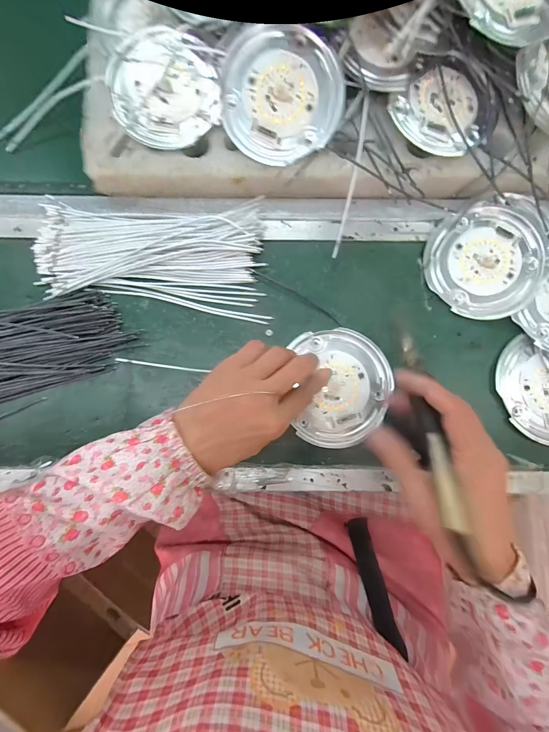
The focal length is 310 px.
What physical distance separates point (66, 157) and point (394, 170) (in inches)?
13.65

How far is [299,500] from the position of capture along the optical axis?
1.273 ft

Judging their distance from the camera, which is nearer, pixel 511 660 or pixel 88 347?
pixel 511 660

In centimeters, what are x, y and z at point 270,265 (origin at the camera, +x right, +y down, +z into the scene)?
(-0.4, -9.6, 30.0)

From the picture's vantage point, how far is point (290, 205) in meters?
0.309

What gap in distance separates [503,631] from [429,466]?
0.109 meters

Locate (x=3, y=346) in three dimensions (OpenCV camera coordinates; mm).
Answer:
(-242, -17, 279)

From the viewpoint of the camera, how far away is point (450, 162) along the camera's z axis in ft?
0.946

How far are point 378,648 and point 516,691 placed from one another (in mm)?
86

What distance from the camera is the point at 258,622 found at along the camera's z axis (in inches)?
9.43

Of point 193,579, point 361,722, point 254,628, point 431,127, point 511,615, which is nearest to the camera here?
point 361,722

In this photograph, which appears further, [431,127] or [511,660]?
[431,127]

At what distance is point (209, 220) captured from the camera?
0.949ft

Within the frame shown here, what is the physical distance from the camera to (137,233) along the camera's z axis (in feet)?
0.943

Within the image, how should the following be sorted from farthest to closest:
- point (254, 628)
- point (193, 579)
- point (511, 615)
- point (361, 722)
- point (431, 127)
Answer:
point (193, 579), point (431, 127), point (254, 628), point (511, 615), point (361, 722)

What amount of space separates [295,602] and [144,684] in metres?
0.127

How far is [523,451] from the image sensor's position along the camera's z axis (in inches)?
11.12

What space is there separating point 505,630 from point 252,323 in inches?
11.22

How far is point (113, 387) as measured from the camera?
28.8cm

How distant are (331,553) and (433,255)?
33.2cm

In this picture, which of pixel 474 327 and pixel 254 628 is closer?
pixel 254 628

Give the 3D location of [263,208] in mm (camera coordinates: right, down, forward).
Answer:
(-11, -154, 307)

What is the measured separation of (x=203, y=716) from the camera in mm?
167
